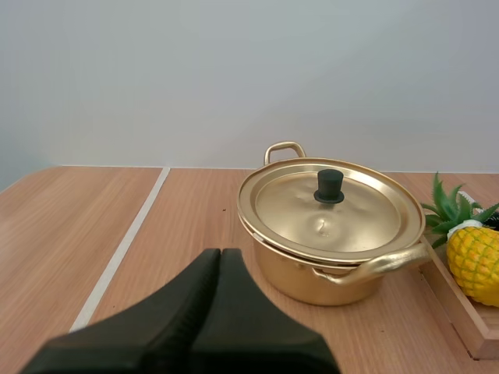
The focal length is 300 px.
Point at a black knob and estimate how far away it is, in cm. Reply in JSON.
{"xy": [329, 186], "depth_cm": 27.1}
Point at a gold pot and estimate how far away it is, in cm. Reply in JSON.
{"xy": [331, 234], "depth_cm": 24.7}
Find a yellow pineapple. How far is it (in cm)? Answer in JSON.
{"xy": [475, 261], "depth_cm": 24.4}
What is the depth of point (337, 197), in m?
0.280
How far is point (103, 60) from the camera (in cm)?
41.6
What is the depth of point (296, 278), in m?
0.252
